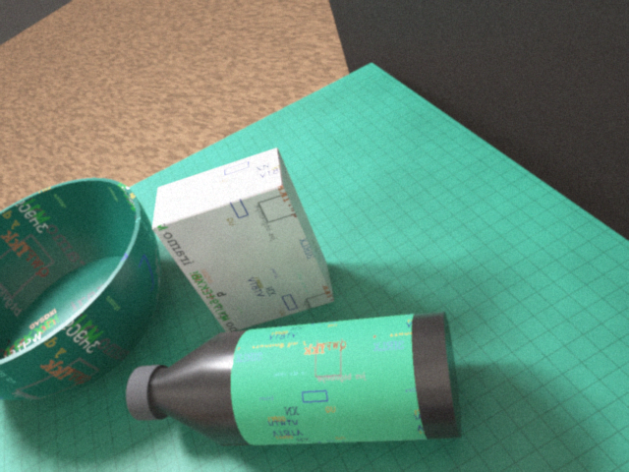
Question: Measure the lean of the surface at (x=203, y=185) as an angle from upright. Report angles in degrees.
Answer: About 90 degrees

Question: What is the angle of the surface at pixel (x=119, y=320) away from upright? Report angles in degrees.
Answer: About 13 degrees

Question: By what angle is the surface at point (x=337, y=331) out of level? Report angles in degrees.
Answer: About 21 degrees

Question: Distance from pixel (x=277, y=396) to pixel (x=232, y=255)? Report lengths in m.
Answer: About 0.092 meters

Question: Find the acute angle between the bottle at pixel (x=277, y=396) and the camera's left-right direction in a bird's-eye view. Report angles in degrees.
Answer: About 6 degrees

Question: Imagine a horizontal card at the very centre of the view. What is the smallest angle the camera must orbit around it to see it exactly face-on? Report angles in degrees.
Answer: About 48 degrees

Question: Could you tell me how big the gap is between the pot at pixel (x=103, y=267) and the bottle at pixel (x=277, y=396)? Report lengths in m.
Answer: About 0.036 meters

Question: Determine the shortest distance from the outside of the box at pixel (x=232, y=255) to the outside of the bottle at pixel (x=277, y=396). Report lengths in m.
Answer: About 0.032 meters

